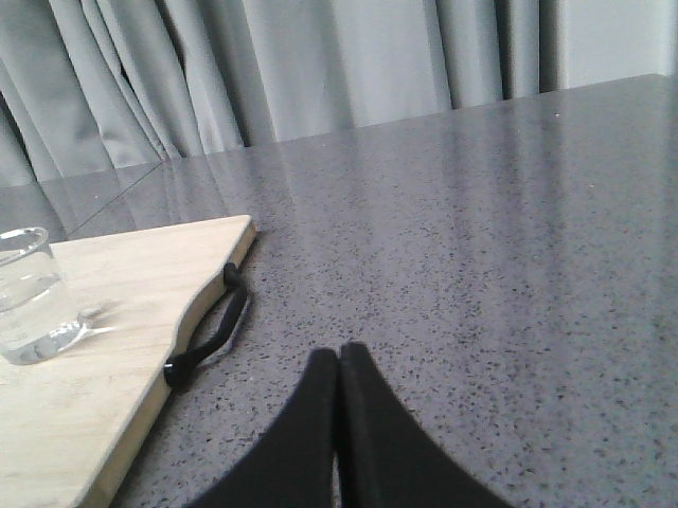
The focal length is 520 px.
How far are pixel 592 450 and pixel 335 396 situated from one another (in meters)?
0.14

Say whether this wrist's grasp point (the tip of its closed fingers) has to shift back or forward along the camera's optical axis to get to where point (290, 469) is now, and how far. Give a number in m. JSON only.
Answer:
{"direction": "back", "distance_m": 0.048}

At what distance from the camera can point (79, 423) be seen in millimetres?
224

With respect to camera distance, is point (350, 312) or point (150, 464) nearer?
point (150, 464)

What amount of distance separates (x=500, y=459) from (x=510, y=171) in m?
0.31

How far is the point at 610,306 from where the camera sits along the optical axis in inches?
10.19

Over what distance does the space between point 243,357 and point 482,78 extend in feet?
1.81

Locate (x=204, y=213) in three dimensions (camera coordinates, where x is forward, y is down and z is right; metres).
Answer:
(0.514, -0.029, -0.137)

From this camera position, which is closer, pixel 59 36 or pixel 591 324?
pixel 591 324

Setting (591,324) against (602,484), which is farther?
(591,324)

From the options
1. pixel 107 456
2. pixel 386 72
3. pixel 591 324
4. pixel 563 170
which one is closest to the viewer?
pixel 107 456

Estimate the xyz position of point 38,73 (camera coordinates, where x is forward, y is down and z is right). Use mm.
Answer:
(720, -233, -419)

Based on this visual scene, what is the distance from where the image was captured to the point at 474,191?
0.43 m

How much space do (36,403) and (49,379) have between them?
0.063 feet

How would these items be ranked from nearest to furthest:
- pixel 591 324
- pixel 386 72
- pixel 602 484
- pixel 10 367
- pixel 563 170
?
pixel 602 484, pixel 591 324, pixel 10 367, pixel 563 170, pixel 386 72

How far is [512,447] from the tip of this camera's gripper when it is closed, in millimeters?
109

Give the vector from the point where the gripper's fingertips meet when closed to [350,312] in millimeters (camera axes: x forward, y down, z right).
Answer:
(182, 9, 3)

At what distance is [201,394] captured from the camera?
257 millimetres

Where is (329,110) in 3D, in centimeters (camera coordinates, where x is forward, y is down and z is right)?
(73.1, -18.6, -1.8)

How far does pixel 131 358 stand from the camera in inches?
10.43

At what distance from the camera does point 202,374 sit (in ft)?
0.89

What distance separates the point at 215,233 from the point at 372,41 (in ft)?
1.34

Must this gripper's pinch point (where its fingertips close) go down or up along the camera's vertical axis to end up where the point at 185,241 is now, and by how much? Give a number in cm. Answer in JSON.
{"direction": "up", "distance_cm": 3.2}

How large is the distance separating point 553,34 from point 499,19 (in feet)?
0.24

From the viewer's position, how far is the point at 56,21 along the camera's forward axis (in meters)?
0.73

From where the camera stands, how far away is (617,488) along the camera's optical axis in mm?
172

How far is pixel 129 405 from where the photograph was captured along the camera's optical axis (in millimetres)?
229
